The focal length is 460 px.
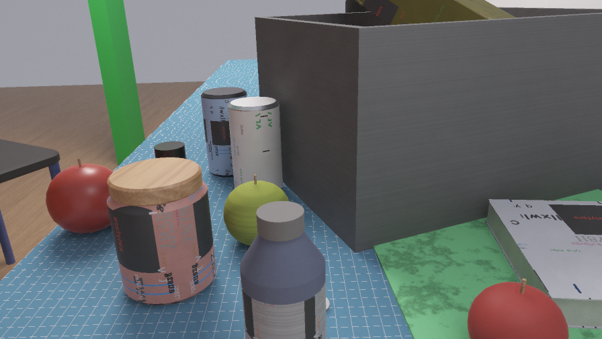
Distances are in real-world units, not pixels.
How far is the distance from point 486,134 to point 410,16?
0.157 m

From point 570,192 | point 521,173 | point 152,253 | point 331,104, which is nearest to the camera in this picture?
point 152,253

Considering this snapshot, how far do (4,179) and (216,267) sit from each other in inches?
38.22

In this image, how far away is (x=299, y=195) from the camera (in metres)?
0.594

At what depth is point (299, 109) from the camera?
54.5cm

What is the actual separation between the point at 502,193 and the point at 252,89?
0.900m

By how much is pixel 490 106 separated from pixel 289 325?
32.2 cm

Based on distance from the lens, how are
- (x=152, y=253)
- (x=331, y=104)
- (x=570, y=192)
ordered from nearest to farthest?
(x=152, y=253), (x=331, y=104), (x=570, y=192)

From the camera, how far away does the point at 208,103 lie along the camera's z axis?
633mm

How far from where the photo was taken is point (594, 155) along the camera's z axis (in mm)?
564

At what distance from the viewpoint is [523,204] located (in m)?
0.493

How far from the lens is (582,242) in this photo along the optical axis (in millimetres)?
416

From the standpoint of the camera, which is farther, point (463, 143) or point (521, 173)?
point (521, 173)

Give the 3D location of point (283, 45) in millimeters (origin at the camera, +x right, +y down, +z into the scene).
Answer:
(-22, -153, 561)

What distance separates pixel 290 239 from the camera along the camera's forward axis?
0.277 meters

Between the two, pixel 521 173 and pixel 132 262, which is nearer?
pixel 132 262

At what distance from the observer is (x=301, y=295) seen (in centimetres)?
27.7

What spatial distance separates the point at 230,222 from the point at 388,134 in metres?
0.179

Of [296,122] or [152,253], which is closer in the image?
[152,253]

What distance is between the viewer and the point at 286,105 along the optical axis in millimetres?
584

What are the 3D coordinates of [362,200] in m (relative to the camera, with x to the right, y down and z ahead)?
(0.060, 0.030, 0.448)

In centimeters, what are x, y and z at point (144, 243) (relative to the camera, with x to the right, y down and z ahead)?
(-12.6, 5.9, 36.6)

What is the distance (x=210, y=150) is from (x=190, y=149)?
15.1 centimetres
